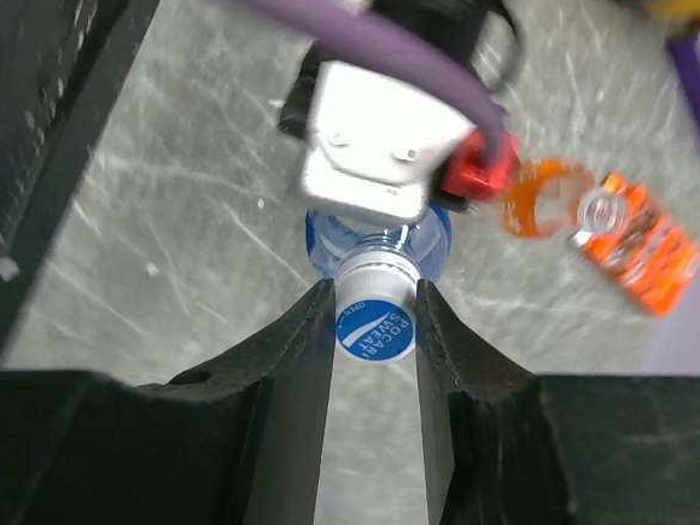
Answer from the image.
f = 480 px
(1) If the bottle at (555,196) were shoved sideways into the blue label at (375,331), which side of the bottle at (555,196) would take the hit, right or left, as the camera sees it?
Solution: left
(2) If image x increased to the left instead, would the x of the bottle at (555,196) minus the x of the blue label at (375,331) be negative or positive?
Solution: negative
(3) To get the blue label at (375,331) sharp after focusing on the bottle at (555,196), would the focus have to move closer in?
Solution: yes
(4) Pulled directly away from the camera, would the blue label at (375,331) lead the way ahead of the bottle at (555,196)?
Solution: no
